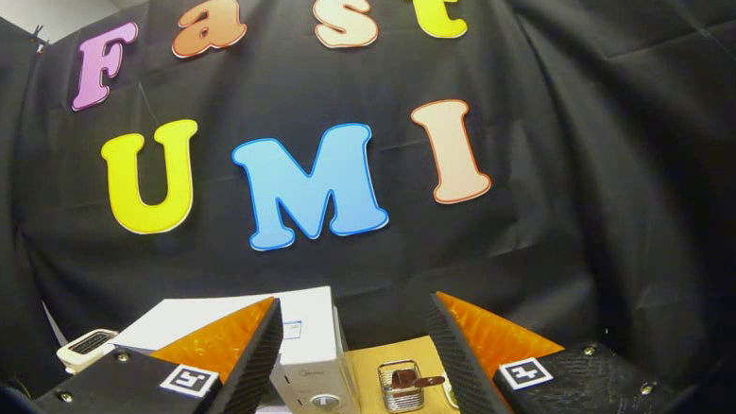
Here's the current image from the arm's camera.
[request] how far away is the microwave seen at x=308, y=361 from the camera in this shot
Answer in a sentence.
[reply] Along the camera's viewing axis, the microwave seen at x=308, y=361 is 35.1 cm out.
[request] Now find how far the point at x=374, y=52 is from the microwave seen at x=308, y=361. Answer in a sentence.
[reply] The point at x=374, y=52 lies at a distance from the microwave seen at x=308, y=361 of about 80.9 cm.
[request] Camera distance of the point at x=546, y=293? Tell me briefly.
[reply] The point at x=546, y=293 sits 74.3 cm from the camera.
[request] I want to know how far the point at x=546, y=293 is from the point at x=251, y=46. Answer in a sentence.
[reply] The segment joining the point at x=546, y=293 and the point at x=251, y=46 has a length of 114.2 cm.
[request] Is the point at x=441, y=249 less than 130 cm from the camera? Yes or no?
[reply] Yes
